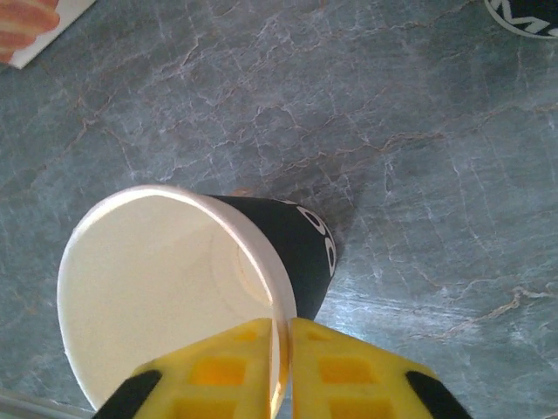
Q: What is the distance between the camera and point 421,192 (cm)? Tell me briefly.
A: I'd say 17.7 centimetres.
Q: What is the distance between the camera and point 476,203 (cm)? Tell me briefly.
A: I'd say 17.0 centimetres.
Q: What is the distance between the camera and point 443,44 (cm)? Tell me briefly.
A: I'd say 16.4 centimetres.
